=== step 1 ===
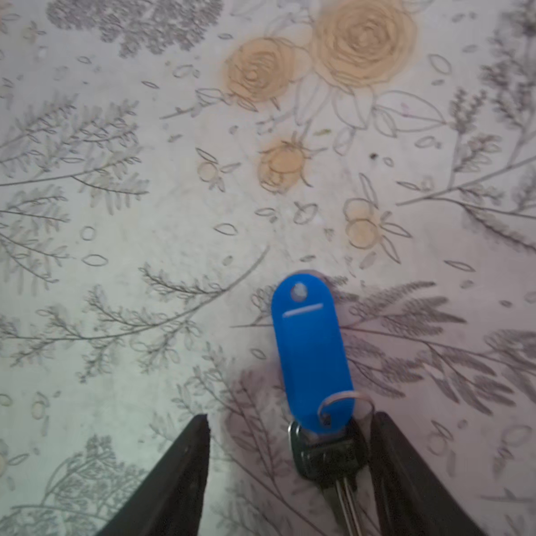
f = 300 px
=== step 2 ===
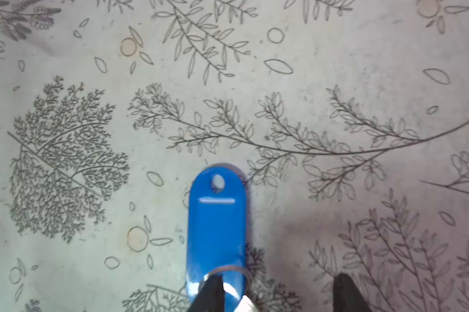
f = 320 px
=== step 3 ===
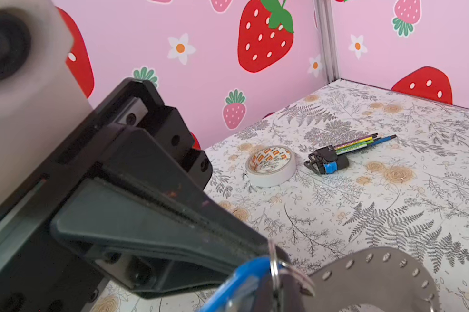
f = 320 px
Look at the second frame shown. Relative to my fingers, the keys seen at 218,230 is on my left.
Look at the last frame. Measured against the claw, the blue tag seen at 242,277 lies left.
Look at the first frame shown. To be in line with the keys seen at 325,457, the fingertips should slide 0.012 meters to the right.
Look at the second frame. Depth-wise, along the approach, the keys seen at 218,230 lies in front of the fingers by 0.024 meters.
